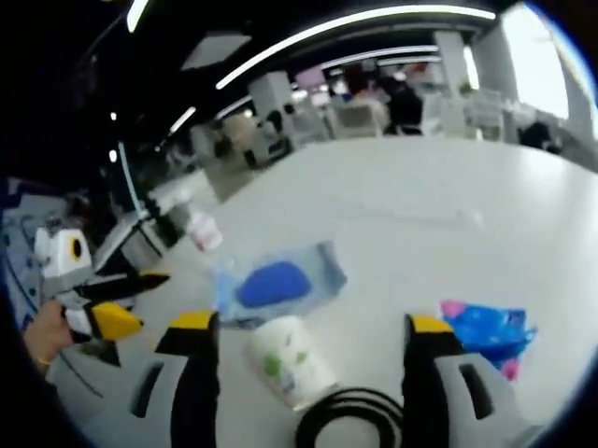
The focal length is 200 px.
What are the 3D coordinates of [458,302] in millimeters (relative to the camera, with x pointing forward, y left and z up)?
(164, -170, -85)

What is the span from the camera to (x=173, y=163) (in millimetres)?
3953

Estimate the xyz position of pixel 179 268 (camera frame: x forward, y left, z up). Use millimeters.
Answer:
(419, 321, -102)

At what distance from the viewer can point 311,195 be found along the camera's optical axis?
502mm

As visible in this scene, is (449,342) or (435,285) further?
(435,285)

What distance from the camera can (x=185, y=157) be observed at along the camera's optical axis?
403.8 cm

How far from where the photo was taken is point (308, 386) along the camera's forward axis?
0.121 meters

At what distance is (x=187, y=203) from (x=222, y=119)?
4.971 metres

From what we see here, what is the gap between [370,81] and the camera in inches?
88.98

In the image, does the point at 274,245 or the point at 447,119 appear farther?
the point at 447,119

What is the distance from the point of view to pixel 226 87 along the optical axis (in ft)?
12.409

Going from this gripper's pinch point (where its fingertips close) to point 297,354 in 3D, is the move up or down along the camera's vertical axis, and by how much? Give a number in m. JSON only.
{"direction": "down", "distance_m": 0.052}

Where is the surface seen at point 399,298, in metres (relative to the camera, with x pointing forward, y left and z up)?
(0.214, -0.112, -0.086)

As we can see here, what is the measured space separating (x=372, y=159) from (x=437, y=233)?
0.397 meters

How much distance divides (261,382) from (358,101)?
223.4 cm

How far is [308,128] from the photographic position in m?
2.540

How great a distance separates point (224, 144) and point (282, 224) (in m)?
4.783

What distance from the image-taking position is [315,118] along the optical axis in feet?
8.192

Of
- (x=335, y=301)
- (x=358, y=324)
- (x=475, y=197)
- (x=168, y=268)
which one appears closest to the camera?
(x=358, y=324)

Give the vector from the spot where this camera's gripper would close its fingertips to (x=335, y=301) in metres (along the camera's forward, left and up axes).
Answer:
(0.113, -0.025, -0.040)

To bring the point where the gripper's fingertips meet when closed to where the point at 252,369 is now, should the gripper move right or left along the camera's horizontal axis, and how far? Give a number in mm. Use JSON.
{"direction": "left", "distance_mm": 78}

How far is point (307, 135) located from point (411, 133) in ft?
4.802

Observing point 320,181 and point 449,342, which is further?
point 320,181

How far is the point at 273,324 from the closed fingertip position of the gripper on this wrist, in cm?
6.9

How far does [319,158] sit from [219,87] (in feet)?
15.795

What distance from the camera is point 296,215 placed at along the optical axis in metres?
0.446

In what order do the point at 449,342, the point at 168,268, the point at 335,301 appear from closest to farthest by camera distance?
the point at 449,342, the point at 335,301, the point at 168,268
